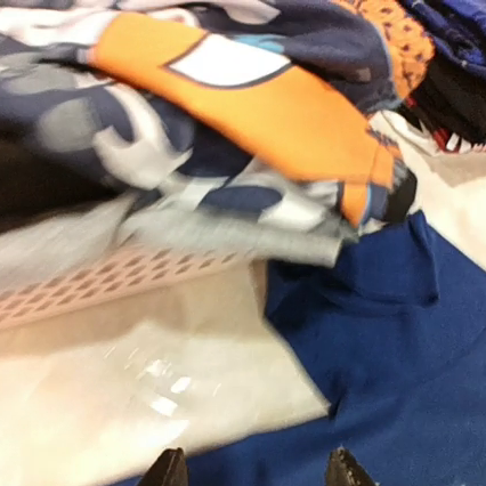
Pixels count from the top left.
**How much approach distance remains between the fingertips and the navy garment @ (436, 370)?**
The navy garment @ (436, 370): 5.8 inches.

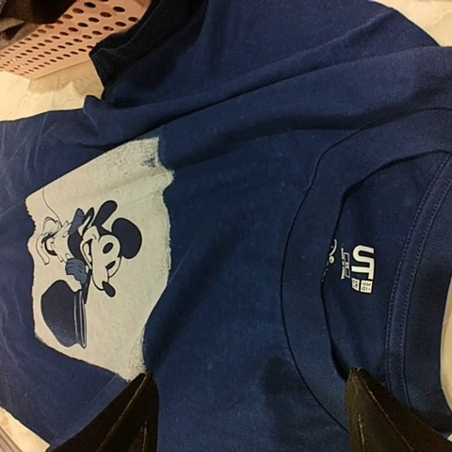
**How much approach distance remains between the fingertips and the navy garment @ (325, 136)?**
The navy garment @ (325, 136): 3.9 inches.

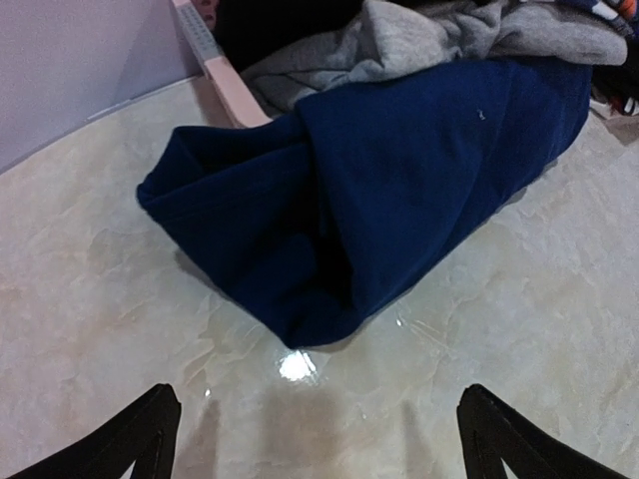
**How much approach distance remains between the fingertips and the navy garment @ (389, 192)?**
The navy garment @ (389, 192): 2.3 inches.

